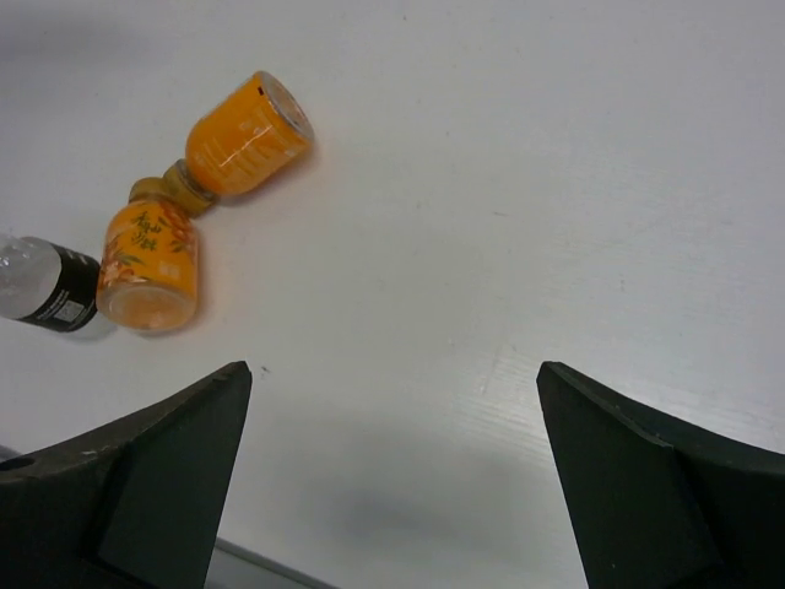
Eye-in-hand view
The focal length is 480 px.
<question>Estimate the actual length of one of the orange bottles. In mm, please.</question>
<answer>Best guess, 101 mm.</answer>
